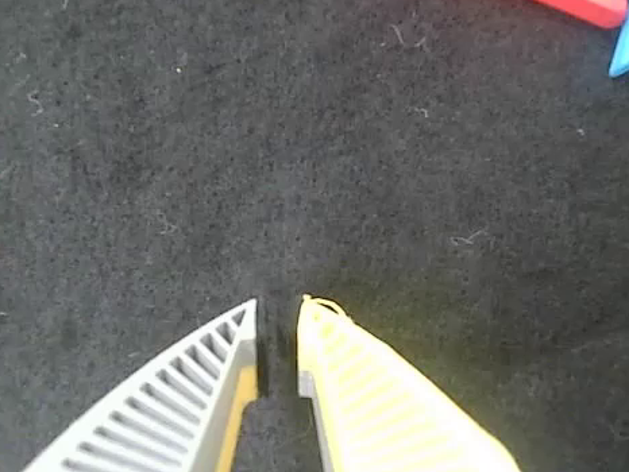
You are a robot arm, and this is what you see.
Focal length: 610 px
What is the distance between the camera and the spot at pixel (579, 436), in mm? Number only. 132
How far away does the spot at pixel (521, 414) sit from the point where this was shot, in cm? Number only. 13.3
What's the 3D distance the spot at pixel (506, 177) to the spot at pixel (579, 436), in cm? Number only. 5.6
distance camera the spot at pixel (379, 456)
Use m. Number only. 0.086
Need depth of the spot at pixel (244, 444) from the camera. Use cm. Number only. 13.9
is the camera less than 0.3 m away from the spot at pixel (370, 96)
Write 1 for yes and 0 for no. 1
